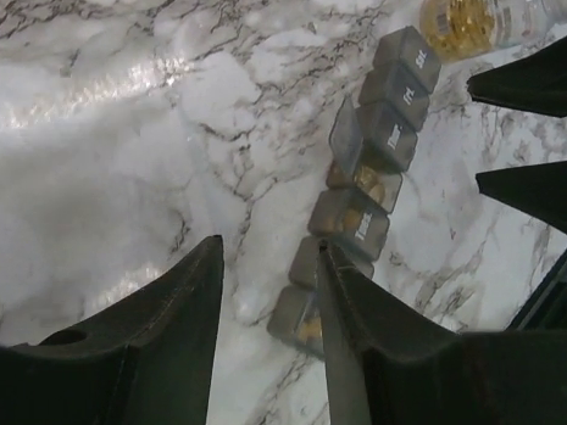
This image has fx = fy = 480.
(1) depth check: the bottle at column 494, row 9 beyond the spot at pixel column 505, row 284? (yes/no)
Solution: no
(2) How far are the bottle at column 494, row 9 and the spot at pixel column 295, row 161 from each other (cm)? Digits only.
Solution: 16.3
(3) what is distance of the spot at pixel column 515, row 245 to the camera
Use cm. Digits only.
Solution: 41.3
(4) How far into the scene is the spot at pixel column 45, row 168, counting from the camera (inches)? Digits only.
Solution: 6.9
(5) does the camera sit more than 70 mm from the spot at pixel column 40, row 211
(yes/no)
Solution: yes
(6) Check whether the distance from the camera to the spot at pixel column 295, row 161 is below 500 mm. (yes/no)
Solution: yes
